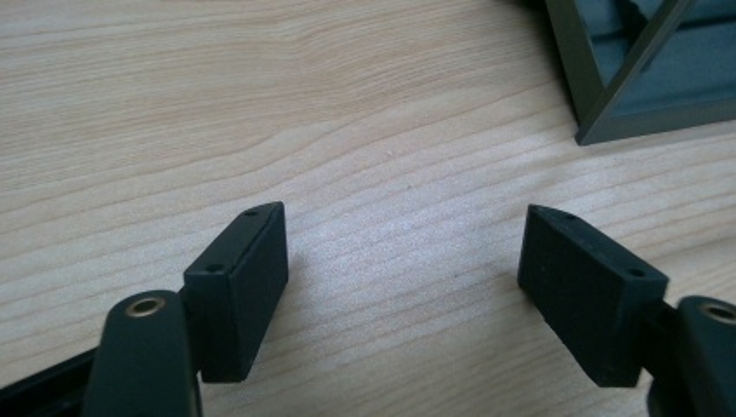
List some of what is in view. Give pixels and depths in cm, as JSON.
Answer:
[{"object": "table", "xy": [261, 105], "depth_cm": 14.1}]

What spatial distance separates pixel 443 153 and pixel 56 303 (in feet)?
0.414

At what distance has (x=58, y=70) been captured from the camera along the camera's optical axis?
0.488 ft

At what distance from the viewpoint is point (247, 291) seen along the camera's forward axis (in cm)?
7.4

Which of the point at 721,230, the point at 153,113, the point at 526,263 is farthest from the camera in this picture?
the point at 153,113

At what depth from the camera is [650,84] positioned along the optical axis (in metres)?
0.125

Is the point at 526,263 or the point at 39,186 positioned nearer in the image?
the point at 526,263

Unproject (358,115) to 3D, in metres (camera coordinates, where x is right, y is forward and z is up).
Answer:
(-0.004, 0.140, 0.035)

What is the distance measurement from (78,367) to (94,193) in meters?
0.079

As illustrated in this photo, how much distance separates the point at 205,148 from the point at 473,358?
0.109 m

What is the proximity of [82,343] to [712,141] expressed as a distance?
214 millimetres

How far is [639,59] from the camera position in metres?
0.104

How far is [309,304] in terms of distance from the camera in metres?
0.107

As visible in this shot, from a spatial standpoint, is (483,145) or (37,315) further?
(483,145)

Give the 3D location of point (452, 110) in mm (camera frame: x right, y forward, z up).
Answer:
(31, 141, 37)

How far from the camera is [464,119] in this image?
0.140m

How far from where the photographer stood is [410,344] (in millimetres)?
103

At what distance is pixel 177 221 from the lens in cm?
11.8
